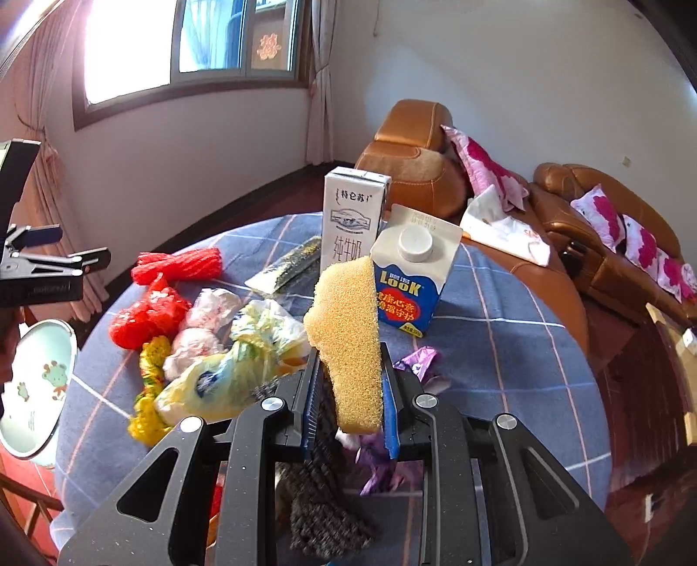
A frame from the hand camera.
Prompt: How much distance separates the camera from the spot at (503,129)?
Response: Approximately 5.6 feet

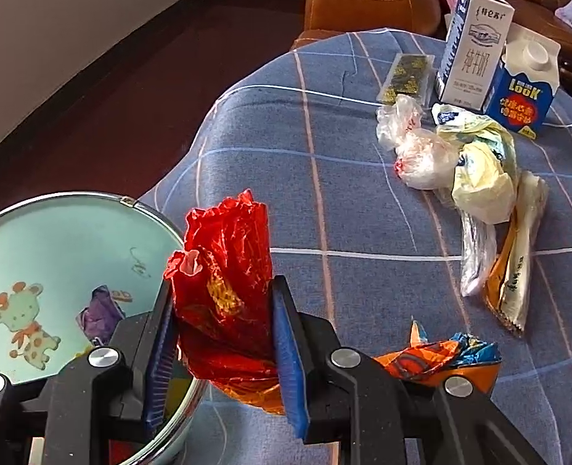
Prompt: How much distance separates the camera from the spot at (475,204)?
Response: Approximately 0.8 feet

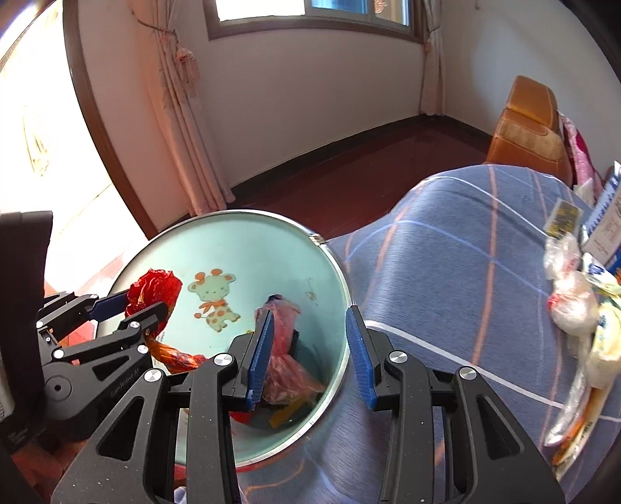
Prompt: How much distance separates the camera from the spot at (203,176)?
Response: Approximately 2.9 feet

